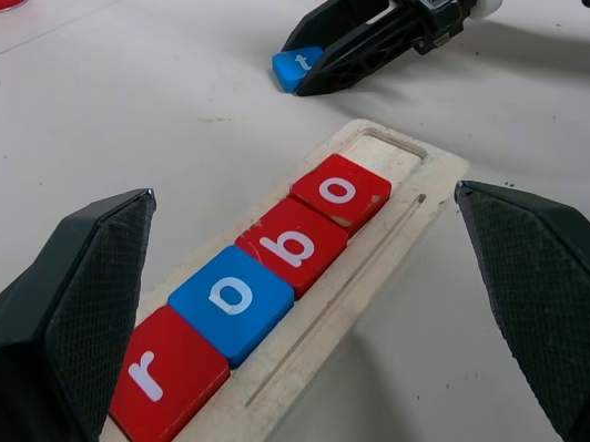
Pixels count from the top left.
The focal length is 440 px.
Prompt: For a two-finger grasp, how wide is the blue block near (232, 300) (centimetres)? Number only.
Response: 3.0

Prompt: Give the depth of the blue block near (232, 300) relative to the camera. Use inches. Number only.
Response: 5.5

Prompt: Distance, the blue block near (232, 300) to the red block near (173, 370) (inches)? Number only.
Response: 1.1

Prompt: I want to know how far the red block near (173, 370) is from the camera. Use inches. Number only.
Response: 4.9

